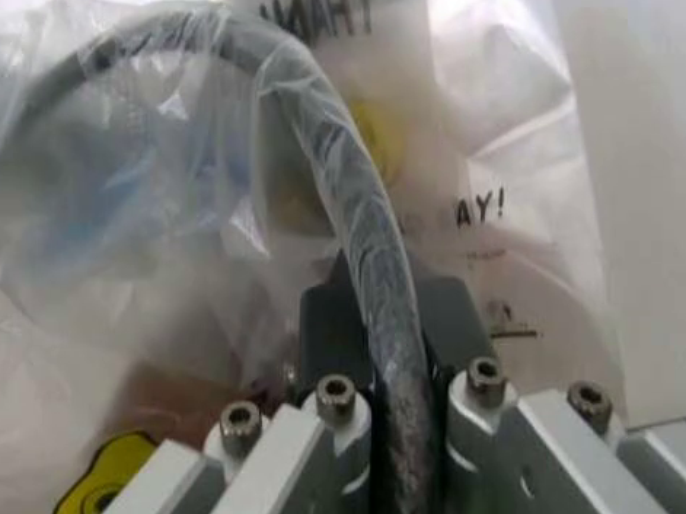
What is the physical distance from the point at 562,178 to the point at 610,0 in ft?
0.493

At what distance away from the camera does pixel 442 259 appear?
36.0 centimetres

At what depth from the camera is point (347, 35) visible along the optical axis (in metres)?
0.337

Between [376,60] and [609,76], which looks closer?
[376,60]

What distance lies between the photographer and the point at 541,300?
312 mm

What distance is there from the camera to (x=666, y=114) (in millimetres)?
394

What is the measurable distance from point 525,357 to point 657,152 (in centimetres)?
19.3

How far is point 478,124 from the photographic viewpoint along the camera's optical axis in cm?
31.5

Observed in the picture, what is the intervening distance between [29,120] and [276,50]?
0.287ft

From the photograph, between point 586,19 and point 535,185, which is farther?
point 586,19

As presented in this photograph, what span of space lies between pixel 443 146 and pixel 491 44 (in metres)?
0.056

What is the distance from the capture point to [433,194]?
341mm

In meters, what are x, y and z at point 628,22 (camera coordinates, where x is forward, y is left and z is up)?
(0.374, -0.221, 0.136)

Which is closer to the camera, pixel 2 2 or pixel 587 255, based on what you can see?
pixel 587 255

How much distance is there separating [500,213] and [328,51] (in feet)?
0.510

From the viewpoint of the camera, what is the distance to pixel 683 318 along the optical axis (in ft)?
1.493

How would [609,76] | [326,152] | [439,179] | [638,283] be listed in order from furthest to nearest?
1. [638,283]
2. [609,76]
3. [439,179]
4. [326,152]

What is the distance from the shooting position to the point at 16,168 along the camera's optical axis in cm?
15.3

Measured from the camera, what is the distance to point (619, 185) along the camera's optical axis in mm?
420

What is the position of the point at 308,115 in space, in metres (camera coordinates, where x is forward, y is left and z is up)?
(0.113, 0.008, 0.025)

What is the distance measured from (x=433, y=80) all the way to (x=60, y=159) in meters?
0.231

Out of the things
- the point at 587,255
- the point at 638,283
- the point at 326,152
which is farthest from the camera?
the point at 638,283

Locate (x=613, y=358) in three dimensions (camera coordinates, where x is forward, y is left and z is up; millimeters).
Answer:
(292, -165, -47)
